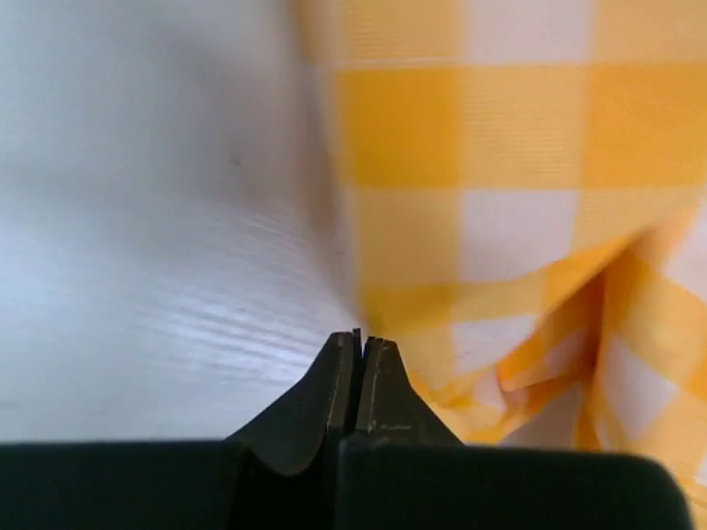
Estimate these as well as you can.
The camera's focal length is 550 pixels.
**Question:** Find the distance between the surface at [101, 70] and the camera.
**Answer:** Around 13.7 centimeters.

**Question:** How far from the camera would you say the surface at [124, 342] is?
**Answer:** Around 17.0 centimeters.

**Question:** Which is at less depth: the surface at [511, 60] or the surface at [466, 408]?
**Answer:** The surface at [511, 60].

**Question:** Along the viewing direction, how far away is the surface at [396, 365]?
**Answer:** Around 12.1 centimeters.

**Question:** I want to know how far the surface at [394, 72] is from the surface at [101, 70].
**Answer:** Around 7.0 centimeters.

**Question:** Estimate, in the real 3D scene, the distance from the surface at [396, 365] to the surface at [124, 342].
**Answer:** Around 9.3 centimeters.

**Question:** Could you work out the distance between the surface at [466, 408] and the surface at [511, 60]?
**Answer:** Around 11.6 centimeters.

